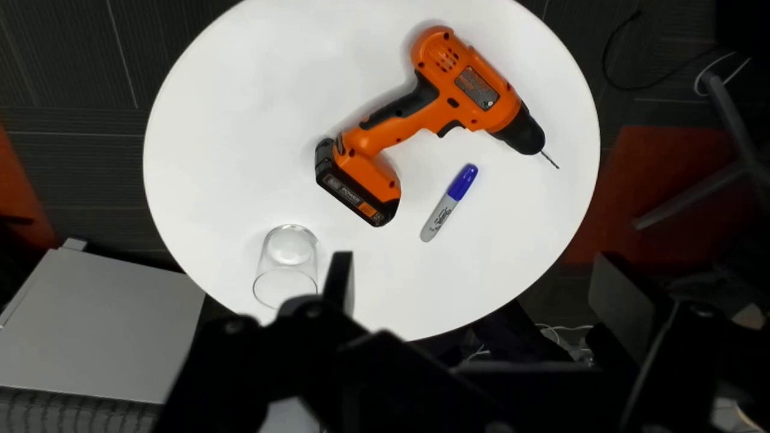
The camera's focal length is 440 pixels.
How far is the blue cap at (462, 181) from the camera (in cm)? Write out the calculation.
True size ≈ 5.1 cm
Opposite edges: (452, 197), (474, 164)
Size in the image = √((474 − 452)² + (197 − 164)²) = 40 px
Depth = focal length × true size / size in the image = 440 × 5.1 / 40 = 56.1 cm
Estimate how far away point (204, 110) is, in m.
0.50
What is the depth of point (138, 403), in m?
1.17
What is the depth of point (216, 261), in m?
0.64
